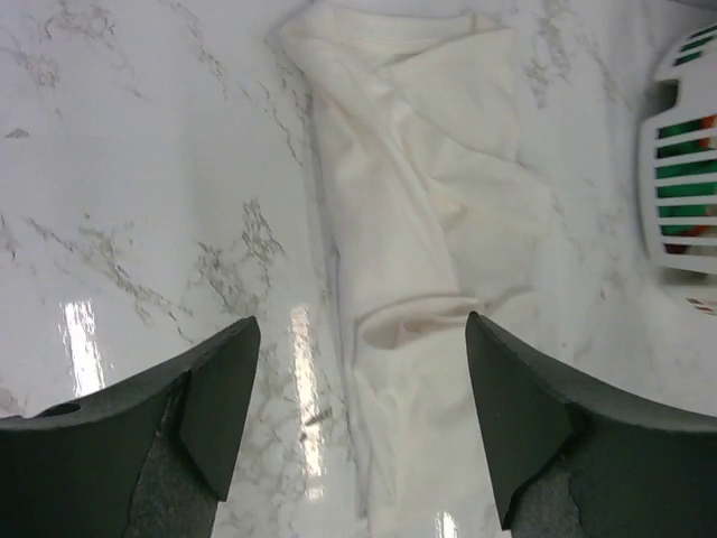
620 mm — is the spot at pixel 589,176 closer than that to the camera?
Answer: yes
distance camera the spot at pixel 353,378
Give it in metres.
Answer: Approximately 0.378 m.
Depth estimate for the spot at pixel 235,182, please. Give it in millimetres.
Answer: It's about 331 mm away.
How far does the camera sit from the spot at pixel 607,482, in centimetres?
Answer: 6.3 cm from the camera.
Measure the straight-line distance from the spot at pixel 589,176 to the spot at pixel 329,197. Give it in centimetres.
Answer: Just about 31.0 cm.
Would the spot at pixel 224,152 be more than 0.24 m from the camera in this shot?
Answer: yes
